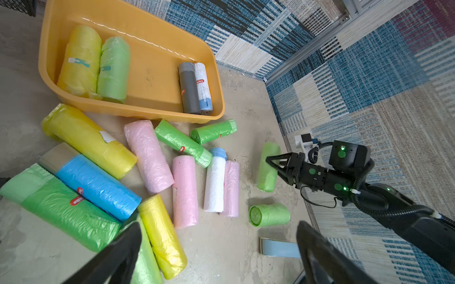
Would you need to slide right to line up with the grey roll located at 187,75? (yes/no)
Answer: no
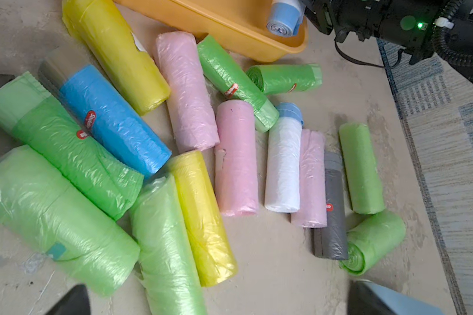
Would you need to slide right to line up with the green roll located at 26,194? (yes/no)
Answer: no
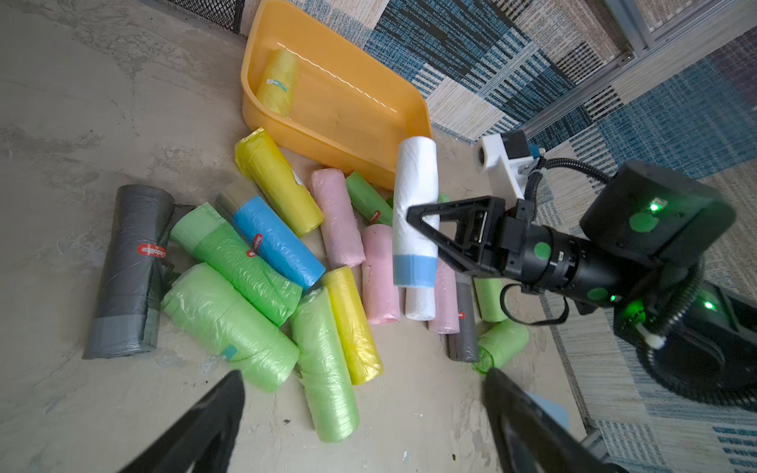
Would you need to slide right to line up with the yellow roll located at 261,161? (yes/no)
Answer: no
